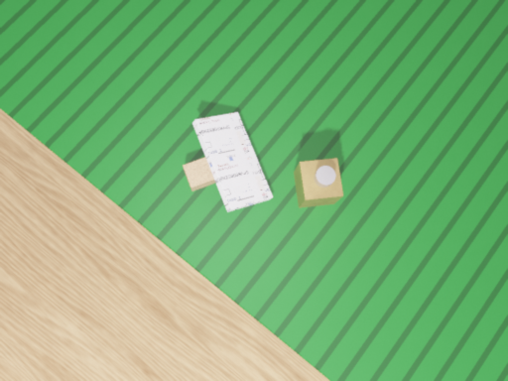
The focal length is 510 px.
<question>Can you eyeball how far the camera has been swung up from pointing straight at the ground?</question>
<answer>approximately 13°</answer>
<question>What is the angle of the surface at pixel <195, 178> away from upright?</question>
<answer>approximately 90°</answer>
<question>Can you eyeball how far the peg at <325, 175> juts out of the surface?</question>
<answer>approximately 1.9cm</answer>
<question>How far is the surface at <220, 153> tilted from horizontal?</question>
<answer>approximately 25°</answer>
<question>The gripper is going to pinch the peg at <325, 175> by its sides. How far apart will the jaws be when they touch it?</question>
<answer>approximately 3.3cm</answer>
